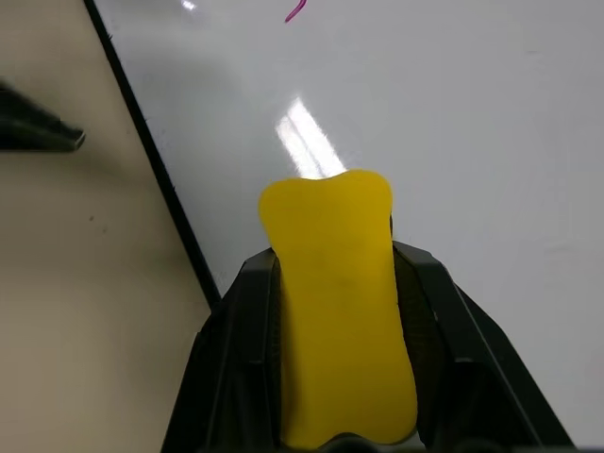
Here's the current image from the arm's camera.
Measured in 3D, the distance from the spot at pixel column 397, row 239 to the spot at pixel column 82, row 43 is 6.1 inches.
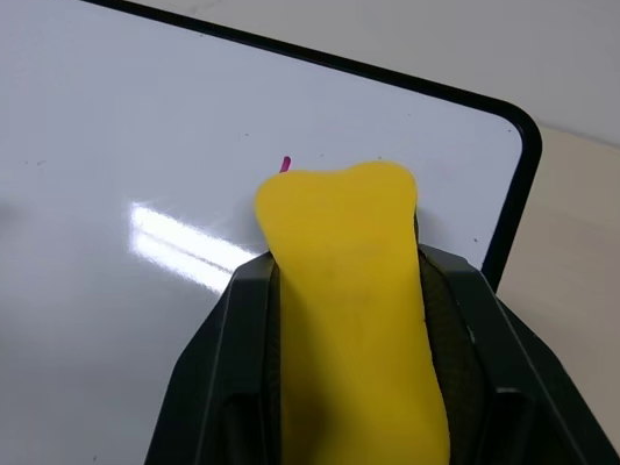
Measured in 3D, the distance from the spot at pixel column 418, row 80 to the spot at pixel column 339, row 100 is 1.0 inches.
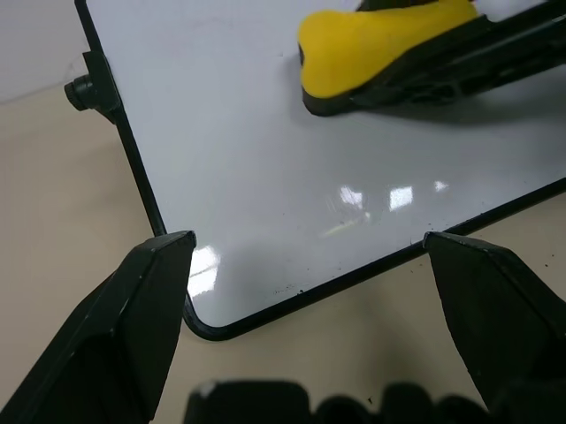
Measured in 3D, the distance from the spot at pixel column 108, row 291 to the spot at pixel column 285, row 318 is 3.1 inches.
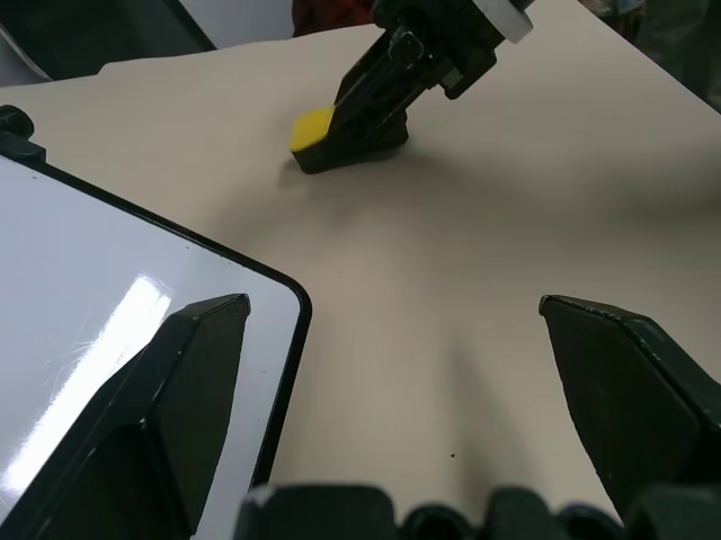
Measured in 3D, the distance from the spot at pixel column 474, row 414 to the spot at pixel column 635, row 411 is 3.0 inches.
